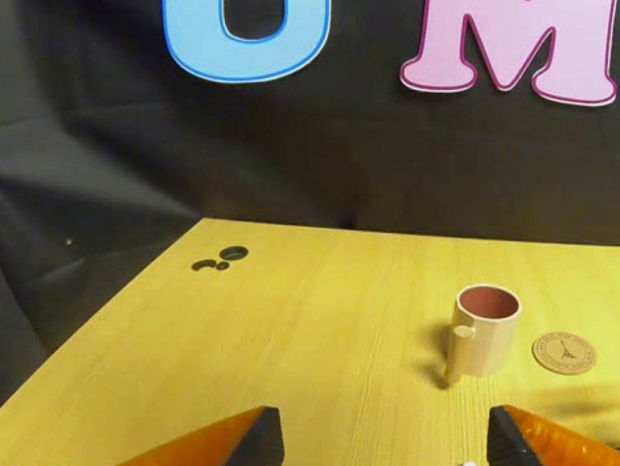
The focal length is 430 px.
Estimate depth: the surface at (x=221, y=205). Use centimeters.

82.2 cm

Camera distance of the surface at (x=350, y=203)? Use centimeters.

76.4 cm

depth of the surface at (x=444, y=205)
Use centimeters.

72.5 cm

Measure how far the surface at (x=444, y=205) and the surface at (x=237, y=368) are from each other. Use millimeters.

471 mm

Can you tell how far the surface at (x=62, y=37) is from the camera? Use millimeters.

641 mm

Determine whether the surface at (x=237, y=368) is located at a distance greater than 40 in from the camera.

No

